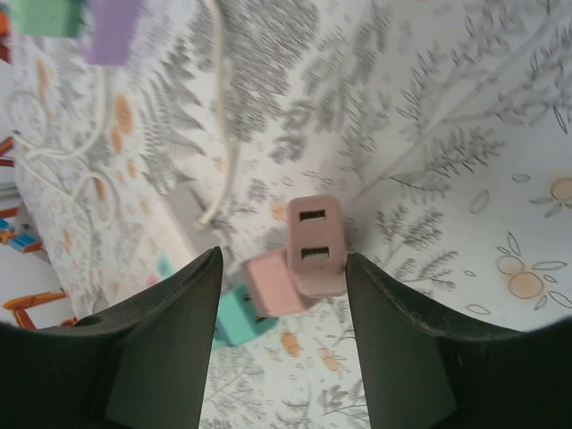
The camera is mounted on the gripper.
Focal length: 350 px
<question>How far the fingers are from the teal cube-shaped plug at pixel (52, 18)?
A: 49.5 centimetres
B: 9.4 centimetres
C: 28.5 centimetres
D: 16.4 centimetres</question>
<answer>C</answer>
